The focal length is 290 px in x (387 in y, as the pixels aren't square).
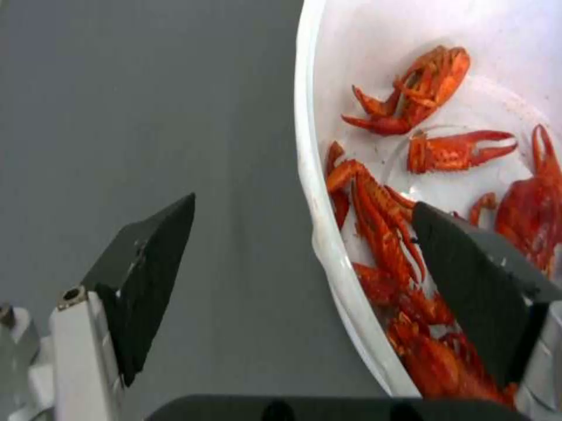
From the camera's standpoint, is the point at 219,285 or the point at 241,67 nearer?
the point at 219,285

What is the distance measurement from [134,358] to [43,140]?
0.620 ft

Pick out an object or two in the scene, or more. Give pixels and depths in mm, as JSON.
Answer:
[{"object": "bowl", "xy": [328, 245], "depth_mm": 91}]

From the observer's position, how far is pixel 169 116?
215mm

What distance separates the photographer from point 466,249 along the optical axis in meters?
0.091

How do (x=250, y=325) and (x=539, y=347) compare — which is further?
(x=250, y=325)

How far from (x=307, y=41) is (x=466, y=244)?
0.081 meters

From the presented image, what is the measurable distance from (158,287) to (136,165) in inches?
4.92

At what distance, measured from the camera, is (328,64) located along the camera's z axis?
162mm

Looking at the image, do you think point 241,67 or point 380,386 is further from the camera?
point 241,67

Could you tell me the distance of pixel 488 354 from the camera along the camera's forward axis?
83 mm

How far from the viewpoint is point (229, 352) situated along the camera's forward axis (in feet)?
0.537

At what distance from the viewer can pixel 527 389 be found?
0.235 ft

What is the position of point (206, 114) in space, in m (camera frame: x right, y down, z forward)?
(-0.056, -0.055, 0.217)

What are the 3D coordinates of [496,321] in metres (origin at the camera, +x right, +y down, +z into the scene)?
(0.062, 0.024, 0.080)

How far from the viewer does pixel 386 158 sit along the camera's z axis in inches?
7.57

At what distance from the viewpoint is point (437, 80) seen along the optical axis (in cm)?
18.3

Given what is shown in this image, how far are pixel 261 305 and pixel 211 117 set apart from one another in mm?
114
